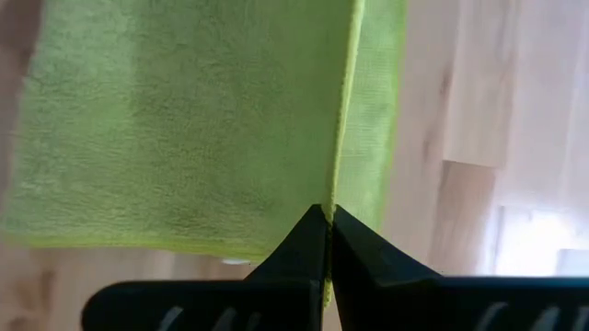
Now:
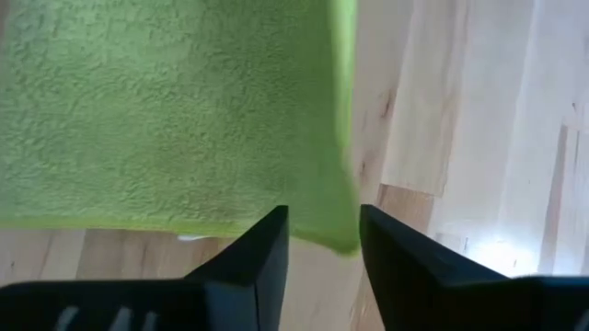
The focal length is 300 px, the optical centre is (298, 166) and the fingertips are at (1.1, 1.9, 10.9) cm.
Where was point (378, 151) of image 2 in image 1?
[439, 128]
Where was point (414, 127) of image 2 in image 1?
[472, 101]
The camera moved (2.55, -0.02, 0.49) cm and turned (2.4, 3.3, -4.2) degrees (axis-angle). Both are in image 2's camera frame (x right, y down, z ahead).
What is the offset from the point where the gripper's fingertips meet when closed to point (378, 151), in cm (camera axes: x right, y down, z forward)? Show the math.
In image 1: (439, 128)
Lens distortion: small
Corrected for the turn = (439, 128) rotated by (-2.4, -3.3, 4.2) degrees = (420, 151)
Shift in x = 420 - 378 = 42 px
Pixels from centre = 420 - 298 = 122 px
Depth = (focal length * move right - pixels from centre * move ahead) / shift = (300 * 2.55 - 122 * 0.49) / 42 = (765 - 59.78) / 42 = 705.22 / 42 = 16.8 cm
Right of the camera = (x - centre x) * depth / focal length = (378 - 298) * 16.8 / 300 = 4.5 cm
Down from the camera = (y - centre y) * depth / focal length = (151 - 166) * 16.8 / 300 = -0.8 cm
From the fingertips = (right, down, depth) - fingertips = (4.5, -0.8, 16.8) - (1.1, 1.9, 10.9) = (3.4, -2.7, 5.9) cm
Is that point where the fingertips would close? no
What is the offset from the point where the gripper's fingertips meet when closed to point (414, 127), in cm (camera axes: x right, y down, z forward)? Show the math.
In image 1: (472, 101)
Lens distortion: small
Corrected for the turn = (472, 101) rotated by (-2.4, -3.3, 4.2) degrees = (452, 128)
Shift in x = 452 - 414 = 38 px
Pixels from centre = 452 - 298 = 154 px
Depth = (focal length * move right - pixels from centre * move ahead) / shift = (300 * 2.55 - 154 * 0.49) / 38 = (765 - 75.46) / 38 = 689.54 / 38 = 18.1 cm
Right of the camera = (x - centre x) * depth / focal length = (414 - 298) * 18.1 / 300 = 7.0 cm
Down from the camera = (y - centre y) * depth / focal length = (127 - 166) * 18.1 / 300 = -2.4 cm
From the fingertips = (right, down, depth) - fingertips = (7.0, -2.4, 18.1) - (1.1, 1.9, 10.9) = (5.9, -4.3, 7.2) cm
Is that point where the fingertips would close? no
